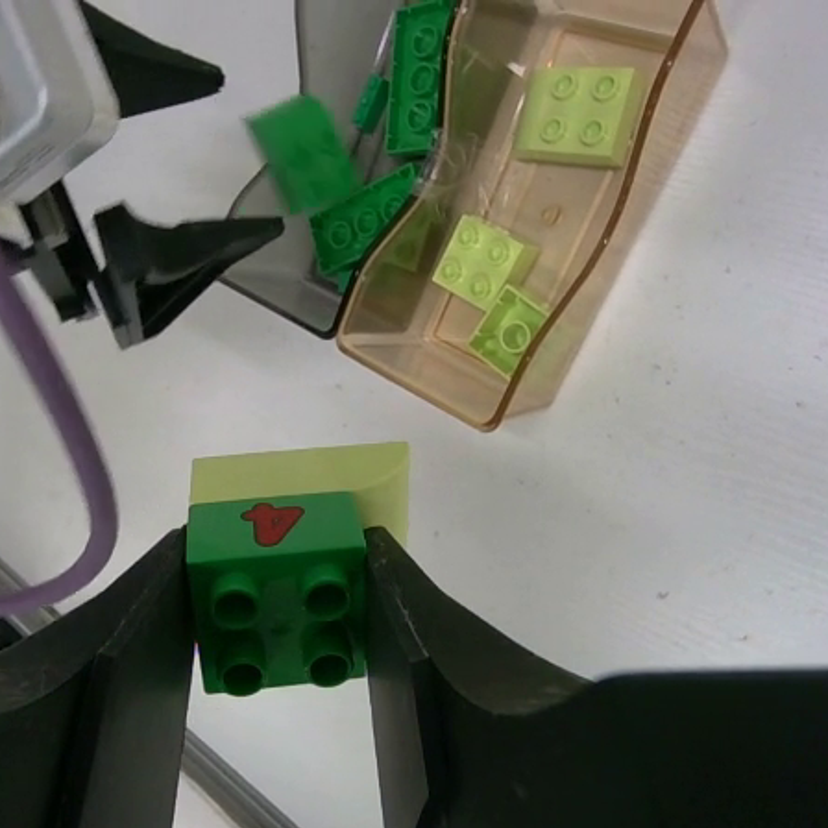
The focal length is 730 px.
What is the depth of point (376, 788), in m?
0.400
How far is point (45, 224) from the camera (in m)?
0.225
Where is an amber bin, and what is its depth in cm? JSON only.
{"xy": [405, 328], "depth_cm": 34.2}
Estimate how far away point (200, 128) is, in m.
0.427
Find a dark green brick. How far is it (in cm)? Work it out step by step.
Location: (274, 564)
Opposite edges: (270, 499), (288, 683)
Span in the image = sqrt((288 - 270)^2 + (683 - 499)^2) = 185 px
True span: about 3.4 cm
Depth = focal length * true span / span in the image = 730 * 3.4 / 185 = 13.4 cm
